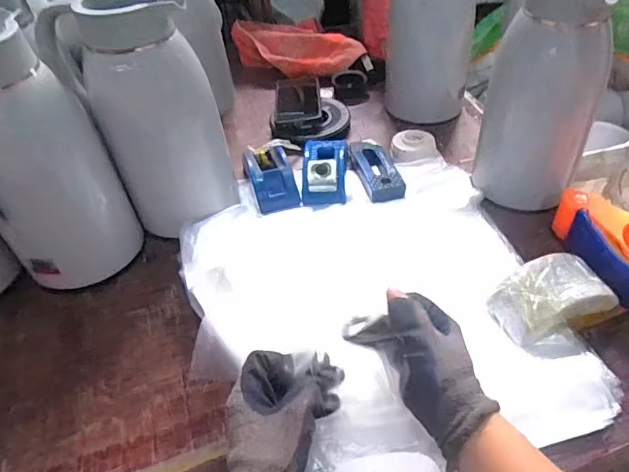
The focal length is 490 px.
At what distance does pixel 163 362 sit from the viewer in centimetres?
53.0

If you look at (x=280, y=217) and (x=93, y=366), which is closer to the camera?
(x=93, y=366)

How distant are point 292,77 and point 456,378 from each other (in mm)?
734

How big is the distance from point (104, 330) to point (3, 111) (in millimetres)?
244

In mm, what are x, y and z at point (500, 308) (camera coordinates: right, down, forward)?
(200, 78, 509)

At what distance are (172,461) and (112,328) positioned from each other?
182mm

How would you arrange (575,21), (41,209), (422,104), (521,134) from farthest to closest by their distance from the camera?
(422,104) → (521,134) → (41,209) → (575,21)

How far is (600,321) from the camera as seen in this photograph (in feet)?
1.70

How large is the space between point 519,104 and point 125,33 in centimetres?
45.1

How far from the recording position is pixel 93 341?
564 mm

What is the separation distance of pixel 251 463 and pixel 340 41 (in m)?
0.80

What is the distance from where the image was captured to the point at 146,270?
0.62m

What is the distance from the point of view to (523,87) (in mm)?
571

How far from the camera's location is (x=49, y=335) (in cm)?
57.6

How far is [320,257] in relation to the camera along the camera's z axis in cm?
59.1

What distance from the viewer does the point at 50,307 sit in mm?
596

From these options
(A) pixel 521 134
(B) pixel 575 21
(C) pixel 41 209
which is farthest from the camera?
(A) pixel 521 134

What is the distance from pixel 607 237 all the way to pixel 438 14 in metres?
0.42

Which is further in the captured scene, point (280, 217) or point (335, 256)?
point (280, 217)

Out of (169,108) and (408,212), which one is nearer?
(169,108)

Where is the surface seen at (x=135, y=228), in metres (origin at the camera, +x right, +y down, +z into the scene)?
(-0.228, -0.010, 0.650)

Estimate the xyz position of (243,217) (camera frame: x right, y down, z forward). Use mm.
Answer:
(-94, -24, 662)

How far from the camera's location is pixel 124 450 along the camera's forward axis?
0.46m
